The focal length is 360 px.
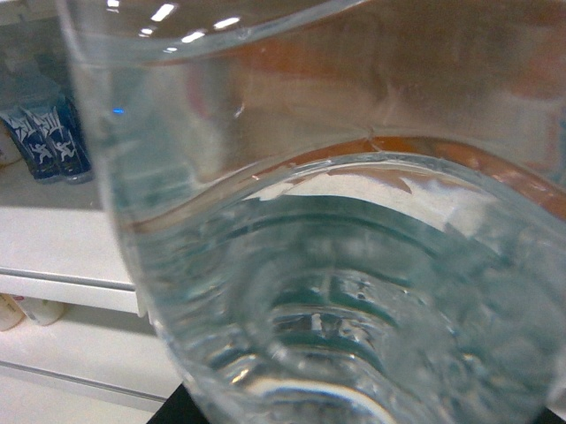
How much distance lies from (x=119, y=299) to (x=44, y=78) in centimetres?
40.9

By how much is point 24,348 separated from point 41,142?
1.418 feet

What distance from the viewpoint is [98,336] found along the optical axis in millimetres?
727

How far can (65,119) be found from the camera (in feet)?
1.957

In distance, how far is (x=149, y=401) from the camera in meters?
0.609

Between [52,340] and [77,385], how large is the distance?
0.137 metres

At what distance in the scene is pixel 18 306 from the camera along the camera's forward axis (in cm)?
78.1

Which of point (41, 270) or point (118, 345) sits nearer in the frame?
point (41, 270)

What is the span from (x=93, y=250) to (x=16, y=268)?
96 millimetres

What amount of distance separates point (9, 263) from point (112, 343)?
308 millimetres

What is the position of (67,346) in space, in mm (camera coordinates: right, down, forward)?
(-459, 263, 716)

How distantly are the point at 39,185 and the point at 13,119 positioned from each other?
0.127 m

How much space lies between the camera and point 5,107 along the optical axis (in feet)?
1.912

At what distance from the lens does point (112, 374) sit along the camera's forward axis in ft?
2.135

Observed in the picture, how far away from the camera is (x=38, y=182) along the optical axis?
665 mm

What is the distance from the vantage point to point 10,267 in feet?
1.517

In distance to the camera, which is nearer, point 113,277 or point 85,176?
point 113,277

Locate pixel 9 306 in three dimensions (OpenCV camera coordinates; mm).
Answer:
(-615, 191, 761)

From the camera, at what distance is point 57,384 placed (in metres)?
0.666

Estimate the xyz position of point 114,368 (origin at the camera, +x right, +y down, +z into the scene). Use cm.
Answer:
(-33.5, 28.4, 66.1)

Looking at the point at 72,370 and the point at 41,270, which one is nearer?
the point at 41,270
